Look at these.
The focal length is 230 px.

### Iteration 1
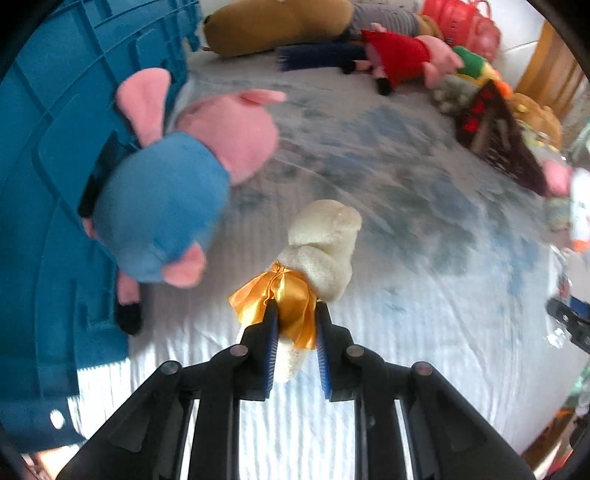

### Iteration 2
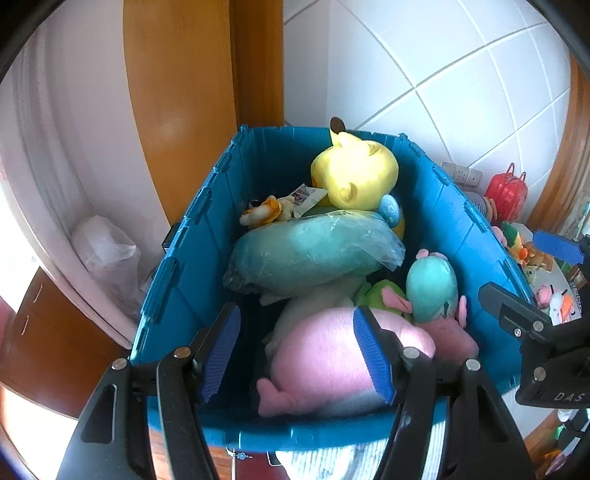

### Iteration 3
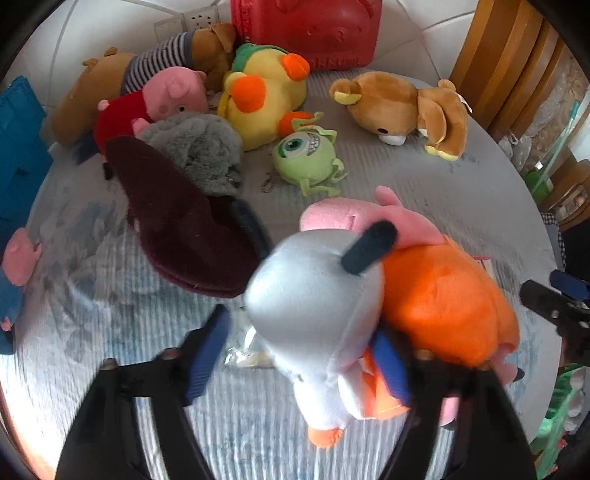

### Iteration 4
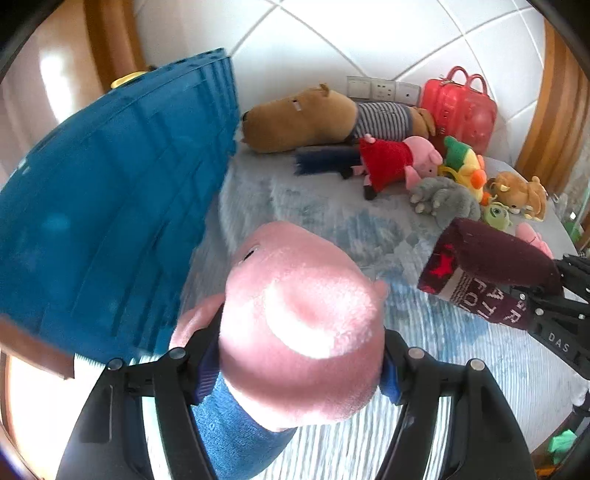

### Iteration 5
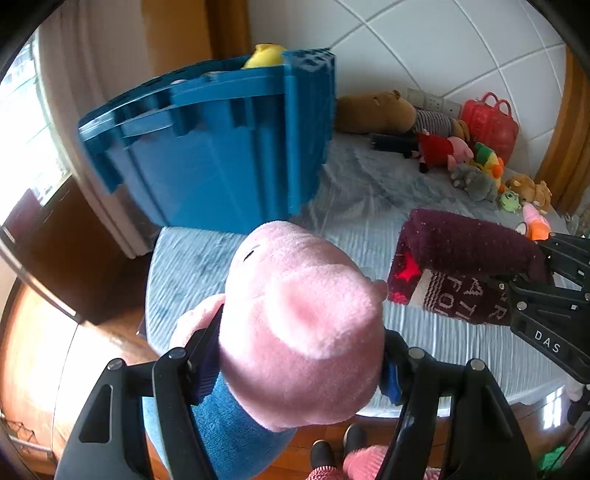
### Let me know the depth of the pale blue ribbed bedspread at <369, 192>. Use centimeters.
48.5 centimetres

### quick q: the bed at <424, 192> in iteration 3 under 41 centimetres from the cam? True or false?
True

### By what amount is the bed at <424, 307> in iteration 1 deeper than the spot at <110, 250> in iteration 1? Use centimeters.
6.7 centimetres

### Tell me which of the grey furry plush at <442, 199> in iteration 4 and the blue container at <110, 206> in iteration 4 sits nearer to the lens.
The blue container

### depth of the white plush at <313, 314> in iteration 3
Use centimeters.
8.1 centimetres

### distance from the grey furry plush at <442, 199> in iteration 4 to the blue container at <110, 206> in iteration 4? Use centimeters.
48.1 centimetres

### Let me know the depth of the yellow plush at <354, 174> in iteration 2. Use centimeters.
34.8 centimetres

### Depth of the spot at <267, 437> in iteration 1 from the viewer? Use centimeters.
13.0 centimetres

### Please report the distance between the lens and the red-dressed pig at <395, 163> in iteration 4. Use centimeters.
39.5 centimetres

